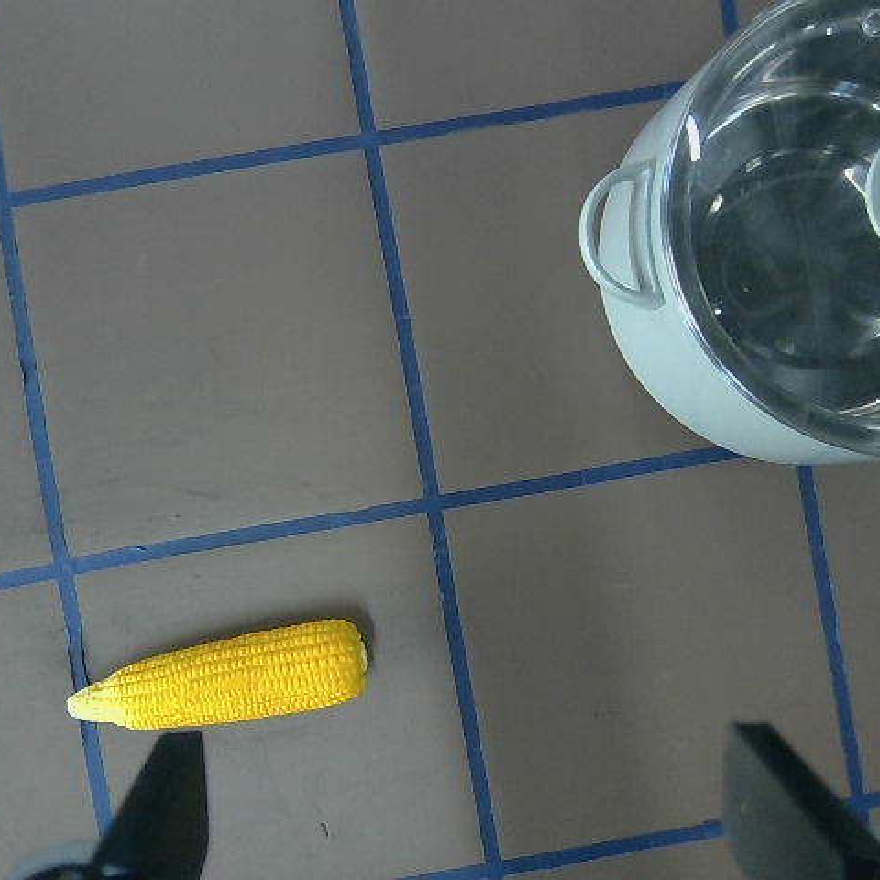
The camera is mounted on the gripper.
Prompt: Could you tell me how long the corn is in the real world?
Response: 7.3 in or so.

Prompt: Am I right that the corn is wider than 1.1 in? Reply YES or NO.
Response: YES

Prompt: The pot — depth?
Response: 19.3 in.

